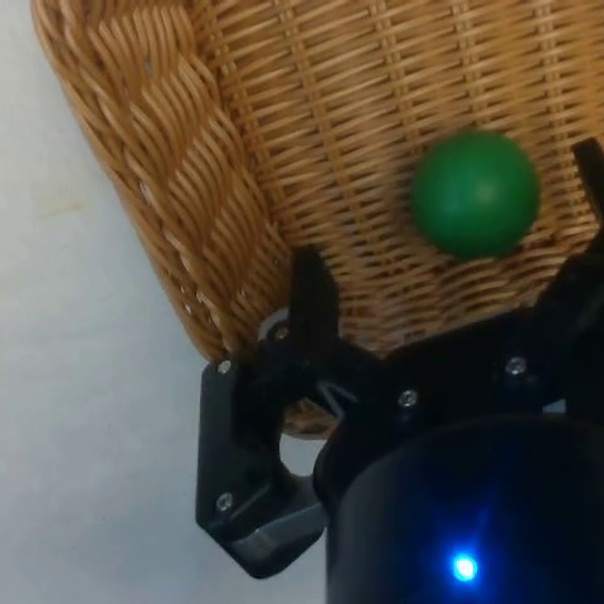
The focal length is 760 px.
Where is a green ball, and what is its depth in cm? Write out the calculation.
Location: (475, 183)
Edges: (412, 195), (539, 195)
Span in pixels = 539 - 412 = 127 px
True span ~ 4.3 cm
Depth = focal length * true span / span in pixels = 760 * 4.3 / 127 = 25.7 cm
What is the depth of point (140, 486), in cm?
37.0
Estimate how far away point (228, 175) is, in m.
0.265
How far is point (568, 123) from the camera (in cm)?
27.3
